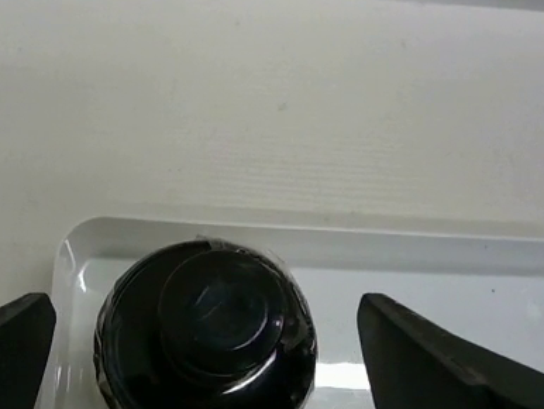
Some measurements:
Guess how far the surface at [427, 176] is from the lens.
309 millimetres
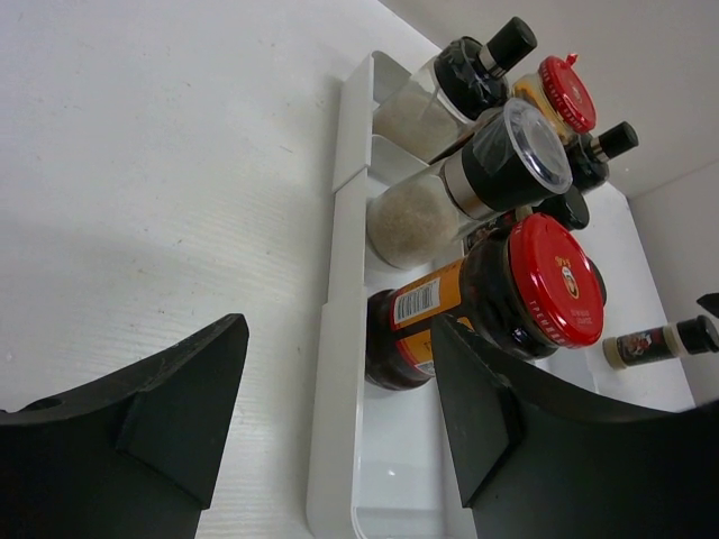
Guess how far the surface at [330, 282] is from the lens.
289 millimetres
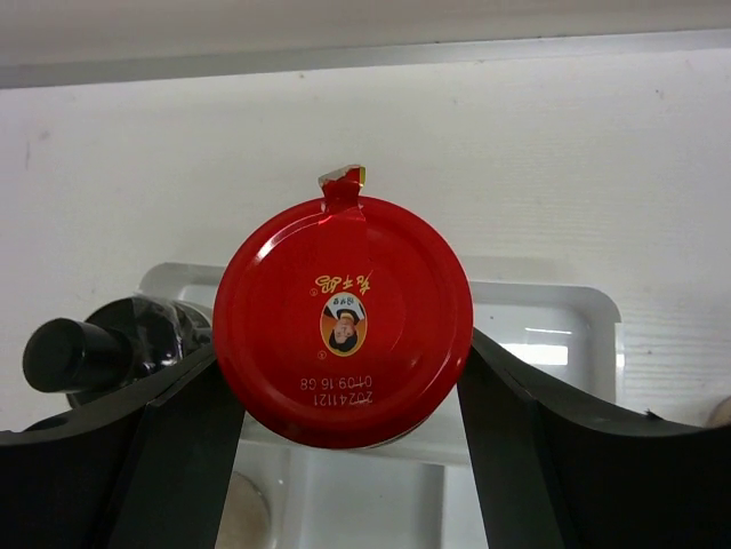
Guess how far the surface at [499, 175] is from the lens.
297 millimetres
